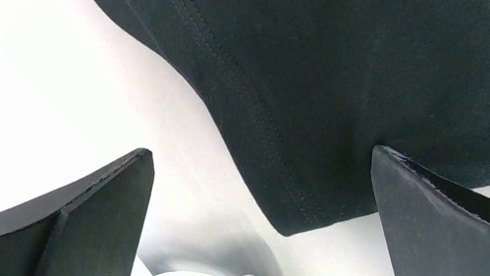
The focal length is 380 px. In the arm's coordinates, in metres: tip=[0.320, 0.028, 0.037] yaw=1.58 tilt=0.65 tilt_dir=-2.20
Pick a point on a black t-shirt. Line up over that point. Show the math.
Black t-shirt: pixel (344, 13)
Spot straight below the gripper: (282, 136)
Offset right in the image: about 0.019 m
Offset up in the image: about 0.053 m
Image right, in the arm's axes = (cos(yaw), sin(yaw)) = (cos(1.58), sin(1.58)) = (-0.009, 1.000)
Image up, in the arm's axes = (-sin(yaw), cos(yaw)) = (-1.000, -0.009)
Move = offset right * image right + offset up * image up = 0.019 * (-0.009, 1.000) + 0.053 * (-1.000, -0.009) = (-0.053, 0.019) m
Goal = tip + move = (0.320, 0.028) + (-0.053, 0.019) = (0.267, 0.047) m
Length of the move = sqrt((-0.053)^2 + 0.019^2) = 0.056 m
Already lined up (within 0.02 m)? 0.056 >= 0.02, so no
